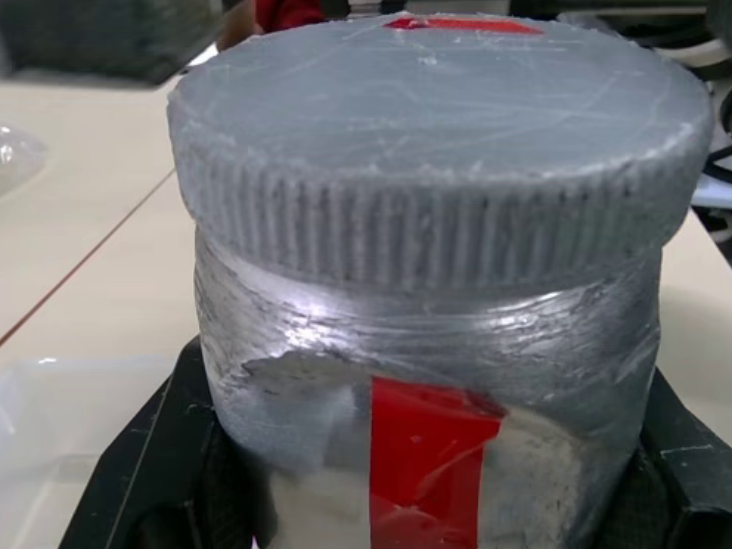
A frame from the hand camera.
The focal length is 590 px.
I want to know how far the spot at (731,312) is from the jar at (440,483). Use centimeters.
Around 27.8 cm.
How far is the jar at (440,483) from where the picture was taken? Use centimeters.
Around 5.7 cm.
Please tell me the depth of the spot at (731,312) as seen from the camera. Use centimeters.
Around 28.0 cm.
